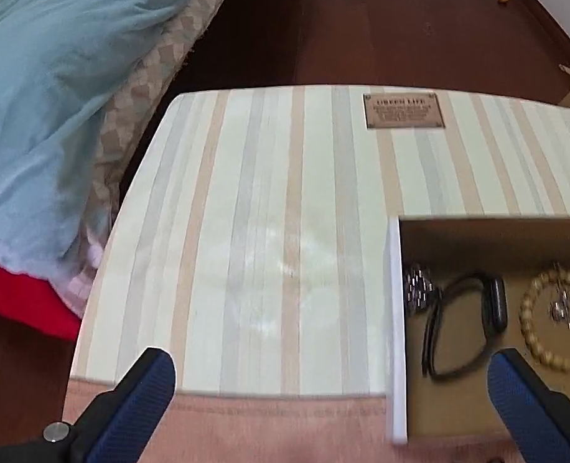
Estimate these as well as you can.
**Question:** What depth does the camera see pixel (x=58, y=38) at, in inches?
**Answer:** 12.0 inches.

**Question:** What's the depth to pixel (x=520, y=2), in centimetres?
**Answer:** 124.6 centimetres.

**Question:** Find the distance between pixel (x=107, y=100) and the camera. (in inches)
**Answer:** 14.9 inches.

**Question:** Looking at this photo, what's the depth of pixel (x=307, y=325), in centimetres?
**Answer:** 25.4 centimetres.

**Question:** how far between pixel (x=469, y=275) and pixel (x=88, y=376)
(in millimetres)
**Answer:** 291 millimetres.

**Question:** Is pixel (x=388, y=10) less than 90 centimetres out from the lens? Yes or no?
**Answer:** No.

